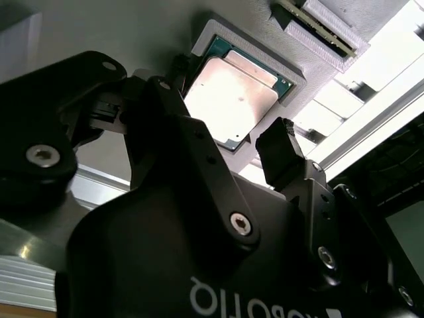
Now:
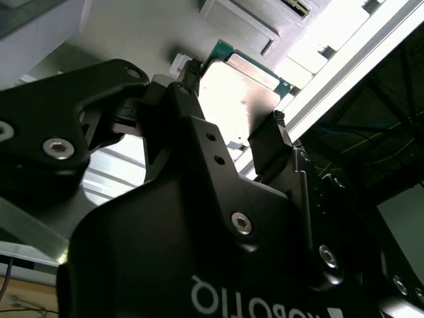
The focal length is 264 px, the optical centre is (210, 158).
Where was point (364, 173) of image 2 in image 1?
[370, 182]
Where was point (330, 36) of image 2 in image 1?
[369, 73]
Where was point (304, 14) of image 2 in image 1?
[346, 54]
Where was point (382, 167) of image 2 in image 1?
[389, 175]
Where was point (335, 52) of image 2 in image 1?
[375, 92]
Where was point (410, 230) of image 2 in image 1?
[422, 245]
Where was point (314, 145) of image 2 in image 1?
hidden
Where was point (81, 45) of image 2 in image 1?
hidden
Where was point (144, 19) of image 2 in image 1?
[114, 56]
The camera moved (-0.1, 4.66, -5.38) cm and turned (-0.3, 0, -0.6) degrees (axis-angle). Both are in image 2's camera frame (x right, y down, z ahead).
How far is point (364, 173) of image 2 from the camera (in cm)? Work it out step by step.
Match in image 1: (370, 182)
Lens distortion: small
Corrected for the turn = (370, 182) rotated by (0.3, 0, 0.6) degrees = (370, 182)
Parallax in y = 182 − 173 = 9 px, too small to triangulate
Depth ≈ 146.8 cm
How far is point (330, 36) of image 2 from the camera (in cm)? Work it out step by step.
Match in image 1: (369, 73)
Lens distortion: small
Corrected for the turn = (369, 73) rotated by (0.3, 0, 0.6) degrees = (370, 73)
Parallax in x = 370 − 330 = 40 px
Pixels from centre = 370 − 210 = 160 px
Depth = (focal length × move right − pixels from centre × move ahead) / parallax = (264 × (-0.1) − 160 × (-5.38)) / 40 = (-26.4 − (-860.8)) / 40 = 834.4 / 40 = 20.9 cm
